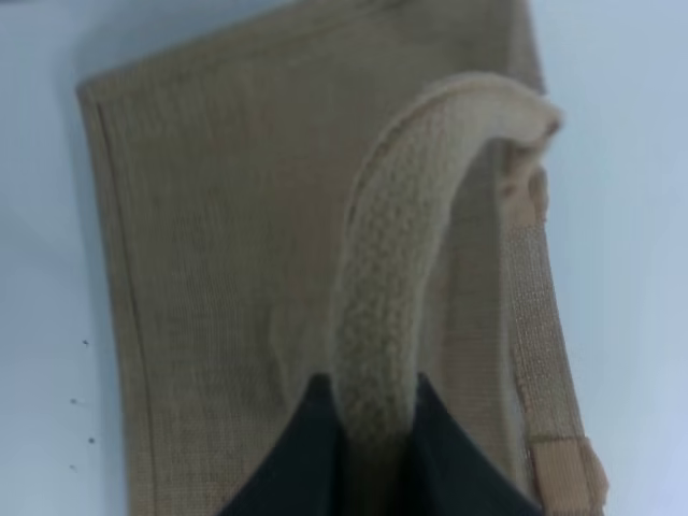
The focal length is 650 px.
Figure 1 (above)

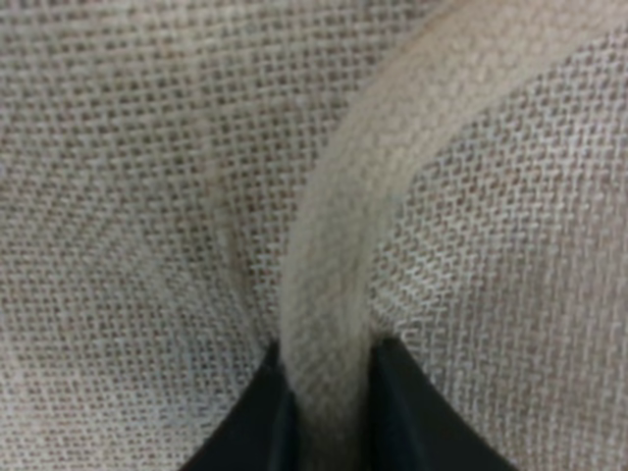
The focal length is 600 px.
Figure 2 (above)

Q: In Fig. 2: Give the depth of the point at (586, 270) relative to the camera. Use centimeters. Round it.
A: 10 cm
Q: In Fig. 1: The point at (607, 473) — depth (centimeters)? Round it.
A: 39 cm
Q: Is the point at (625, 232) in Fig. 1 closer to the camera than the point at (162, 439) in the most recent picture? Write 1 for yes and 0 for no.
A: 0
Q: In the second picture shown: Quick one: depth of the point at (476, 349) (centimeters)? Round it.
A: 11 cm
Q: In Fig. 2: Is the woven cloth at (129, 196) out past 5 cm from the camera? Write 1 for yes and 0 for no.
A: 1
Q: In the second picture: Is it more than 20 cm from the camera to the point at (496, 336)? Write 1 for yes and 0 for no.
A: 0
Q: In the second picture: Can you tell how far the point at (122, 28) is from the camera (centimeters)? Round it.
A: 9 cm
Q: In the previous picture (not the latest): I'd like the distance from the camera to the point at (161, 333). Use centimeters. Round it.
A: 42 cm
